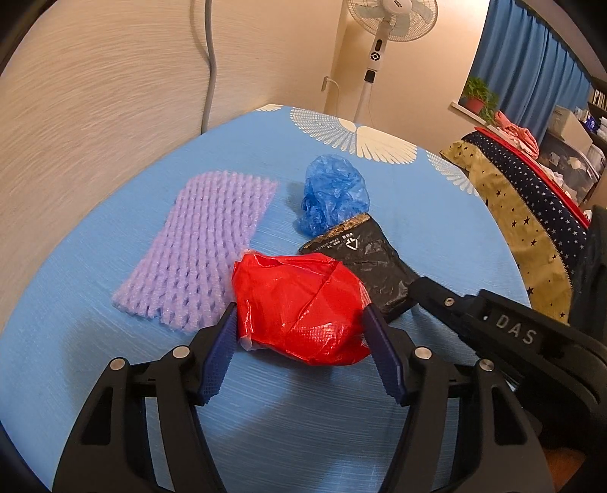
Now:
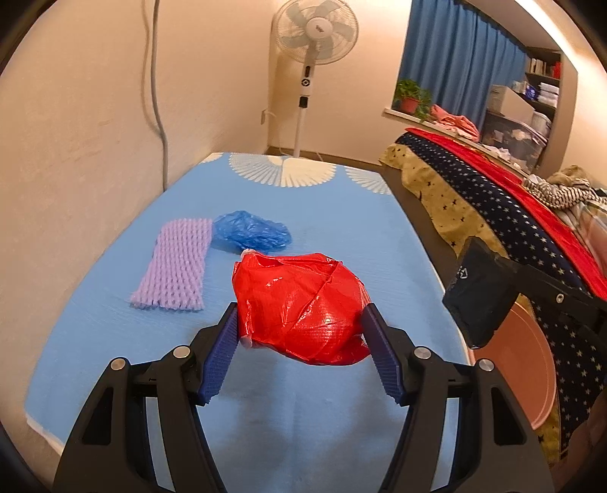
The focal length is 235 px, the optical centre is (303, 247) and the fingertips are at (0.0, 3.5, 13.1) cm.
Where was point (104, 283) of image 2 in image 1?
[83, 258]
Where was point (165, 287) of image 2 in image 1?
[174, 285]
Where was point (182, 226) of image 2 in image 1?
[220, 182]
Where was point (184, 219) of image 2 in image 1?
[226, 173]
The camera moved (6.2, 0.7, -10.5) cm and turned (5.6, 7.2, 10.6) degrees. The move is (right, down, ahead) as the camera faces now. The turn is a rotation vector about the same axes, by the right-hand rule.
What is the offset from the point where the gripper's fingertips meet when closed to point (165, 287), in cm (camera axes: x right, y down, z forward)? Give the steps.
Same point in image 1: (174, 285)
Lens distortion: significant, but it mostly cancels in the depth
Without the rotation = (174, 285) rotated by (-5.6, -7.2, -10.6) degrees = (141, 342)
Shift in y = 342 - 287 = 55 px
Pixels from centre = 342 - 247 = 95 px
Depth = (focal length * move down - pixels from centre * move ahead) / shift = (235 * 0.7 - 95 * (-10.5)) / 55 = (164.5 - (-997.5)) / 55 = 1162 / 55 = 21.1 cm
Right of the camera ~ -14.4 cm
Down from the camera ~ 4.1 cm
From the fingertips = (right, down, depth) - fingertips = (-14.4, 4.1, 21.1) - (0.0, 3.5, 13.1) = (-14.4, 0.6, 8.0) cm
Between the fingers? no
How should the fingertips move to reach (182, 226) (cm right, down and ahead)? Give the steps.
Same point in image 1: (220, 182)
Lens distortion: too large to triangulate
Estimated depth ~ 29.4 cm
Right of the camera ~ -16.9 cm
Down from the camera ~ -3.0 cm
From the fingertips = (right, down, depth) - fingertips = (-16.9, -3.0, 29.4) - (0.0, 3.5, 13.1) = (-16.9, -6.5, 16.3) cm
Between the fingers? no
